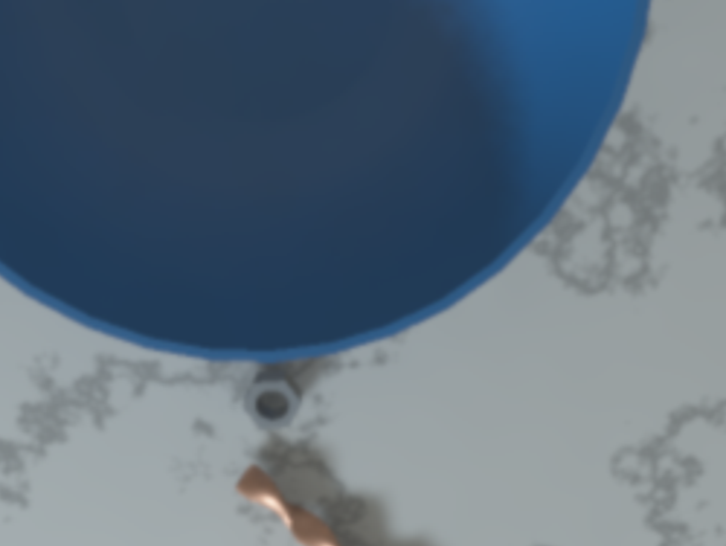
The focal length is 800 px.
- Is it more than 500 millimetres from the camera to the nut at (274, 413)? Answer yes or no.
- no
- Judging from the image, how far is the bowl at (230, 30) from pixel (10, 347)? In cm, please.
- about 11.7 centimetres
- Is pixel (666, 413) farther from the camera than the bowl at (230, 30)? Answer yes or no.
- yes
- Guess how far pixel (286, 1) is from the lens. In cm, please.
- about 21.5 centimetres
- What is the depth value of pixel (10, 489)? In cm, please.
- about 26.0 centimetres
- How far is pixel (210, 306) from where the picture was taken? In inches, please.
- about 7.9 inches
